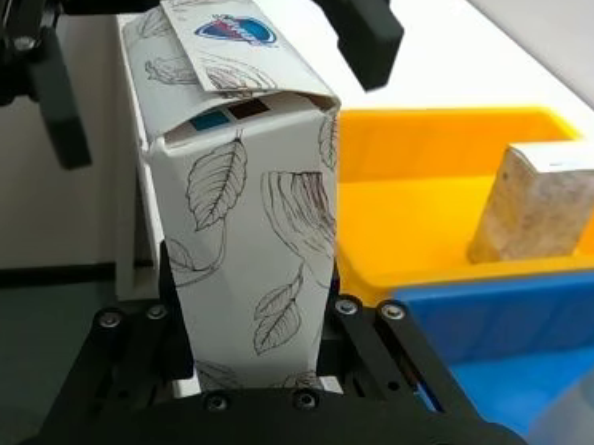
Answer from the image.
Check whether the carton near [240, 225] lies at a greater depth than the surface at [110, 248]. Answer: No
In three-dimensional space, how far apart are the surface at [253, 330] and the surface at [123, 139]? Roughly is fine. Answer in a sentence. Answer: They're about 37 inches apart.
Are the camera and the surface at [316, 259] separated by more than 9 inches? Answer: No
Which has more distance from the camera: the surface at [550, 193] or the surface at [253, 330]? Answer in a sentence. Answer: The surface at [550, 193] is farther.
